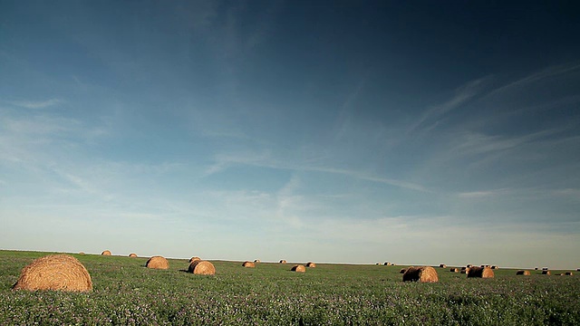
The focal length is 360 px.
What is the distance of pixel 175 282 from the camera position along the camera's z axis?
23234 mm

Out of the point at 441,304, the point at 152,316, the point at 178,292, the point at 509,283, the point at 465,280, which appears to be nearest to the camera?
the point at 152,316

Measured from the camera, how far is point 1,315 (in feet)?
33.4

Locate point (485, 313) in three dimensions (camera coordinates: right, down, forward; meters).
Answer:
(6.76, 5.22, 12.61)

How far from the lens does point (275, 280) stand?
97.0 ft

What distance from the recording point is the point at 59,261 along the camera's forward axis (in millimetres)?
17969

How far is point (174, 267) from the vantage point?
45938 millimetres

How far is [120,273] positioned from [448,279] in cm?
3004

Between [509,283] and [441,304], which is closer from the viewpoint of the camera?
[441,304]

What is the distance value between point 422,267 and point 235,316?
25.9 meters

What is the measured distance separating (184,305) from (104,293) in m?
4.80

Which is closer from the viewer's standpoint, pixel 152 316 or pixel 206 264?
pixel 152 316

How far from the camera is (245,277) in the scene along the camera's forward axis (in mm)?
30953

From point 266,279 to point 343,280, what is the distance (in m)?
7.15

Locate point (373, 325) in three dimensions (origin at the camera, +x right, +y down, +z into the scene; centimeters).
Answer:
(256, 497, 1114)

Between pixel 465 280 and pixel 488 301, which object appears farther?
pixel 465 280

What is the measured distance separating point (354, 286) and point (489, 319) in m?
13.7

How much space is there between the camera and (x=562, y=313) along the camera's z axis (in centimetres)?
1324

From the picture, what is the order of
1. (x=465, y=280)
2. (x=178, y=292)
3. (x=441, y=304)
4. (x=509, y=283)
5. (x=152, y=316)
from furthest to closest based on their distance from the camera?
(x=465, y=280)
(x=509, y=283)
(x=178, y=292)
(x=441, y=304)
(x=152, y=316)

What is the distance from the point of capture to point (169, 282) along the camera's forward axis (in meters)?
23.0

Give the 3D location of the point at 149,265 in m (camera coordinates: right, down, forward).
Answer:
(-15.56, 11.43, 40.50)

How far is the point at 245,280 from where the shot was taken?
2766 cm

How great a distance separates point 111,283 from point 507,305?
19.5 m
